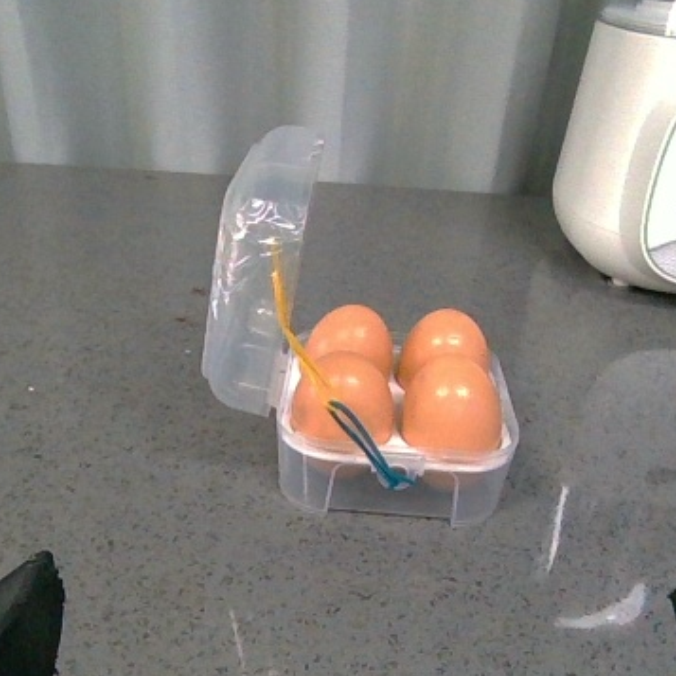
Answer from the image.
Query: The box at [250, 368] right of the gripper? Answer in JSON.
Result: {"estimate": false}
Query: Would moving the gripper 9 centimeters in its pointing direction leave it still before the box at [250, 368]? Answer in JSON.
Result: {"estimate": true}
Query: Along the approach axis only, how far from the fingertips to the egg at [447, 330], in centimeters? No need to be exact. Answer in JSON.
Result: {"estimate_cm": 24}
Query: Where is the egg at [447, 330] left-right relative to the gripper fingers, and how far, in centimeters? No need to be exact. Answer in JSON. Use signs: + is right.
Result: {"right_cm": 6}
